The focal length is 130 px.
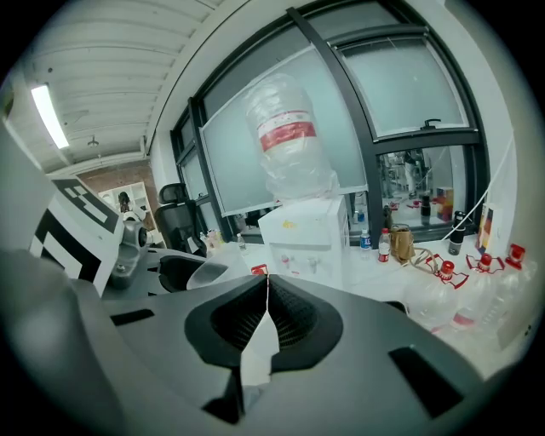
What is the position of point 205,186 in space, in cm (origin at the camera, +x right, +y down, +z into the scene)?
(-95.0, -41.5, 171.3)

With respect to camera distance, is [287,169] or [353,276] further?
[353,276]

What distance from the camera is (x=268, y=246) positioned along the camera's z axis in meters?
0.516

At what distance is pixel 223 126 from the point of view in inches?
48.16

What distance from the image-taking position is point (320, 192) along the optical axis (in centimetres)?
43.2

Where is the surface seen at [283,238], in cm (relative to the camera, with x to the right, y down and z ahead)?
(4.0, 8.2, 45.2)

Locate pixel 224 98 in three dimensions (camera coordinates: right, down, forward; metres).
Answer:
(-0.555, -1.366, 1.153)

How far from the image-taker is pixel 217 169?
148.7 centimetres

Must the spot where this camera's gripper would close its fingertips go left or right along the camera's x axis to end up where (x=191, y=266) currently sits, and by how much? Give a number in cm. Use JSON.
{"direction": "left", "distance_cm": 9.6}

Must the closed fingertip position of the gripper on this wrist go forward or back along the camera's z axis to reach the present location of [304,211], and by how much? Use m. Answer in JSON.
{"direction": "forward", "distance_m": 0.290}

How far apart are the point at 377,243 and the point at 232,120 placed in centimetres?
168.1

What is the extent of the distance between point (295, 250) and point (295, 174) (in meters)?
0.278

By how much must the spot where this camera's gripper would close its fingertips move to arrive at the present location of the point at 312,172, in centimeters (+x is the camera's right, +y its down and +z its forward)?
(13.8, -19.1, 29.1)

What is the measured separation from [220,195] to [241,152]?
66.9 centimetres

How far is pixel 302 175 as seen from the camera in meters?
0.405

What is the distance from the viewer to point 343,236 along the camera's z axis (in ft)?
1.294

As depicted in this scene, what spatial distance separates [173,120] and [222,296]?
277.4 centimetres

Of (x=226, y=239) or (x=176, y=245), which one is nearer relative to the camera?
(x=176, y=245)

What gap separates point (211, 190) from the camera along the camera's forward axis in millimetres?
1572

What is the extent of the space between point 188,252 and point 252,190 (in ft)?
2.924

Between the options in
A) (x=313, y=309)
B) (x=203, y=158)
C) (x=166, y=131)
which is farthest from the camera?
(x=166, y=131)

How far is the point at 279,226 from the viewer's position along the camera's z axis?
17.53 inches

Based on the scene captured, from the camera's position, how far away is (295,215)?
1.305 feet

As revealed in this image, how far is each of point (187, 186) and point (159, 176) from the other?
69.0 centimetres

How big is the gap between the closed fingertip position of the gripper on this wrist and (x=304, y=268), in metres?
0.435

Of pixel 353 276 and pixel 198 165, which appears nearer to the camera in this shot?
pixel 353 276

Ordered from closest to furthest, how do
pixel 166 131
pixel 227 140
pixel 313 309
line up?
1. pixel 313 309
2. pixel 227 140
3. pixel 166 131
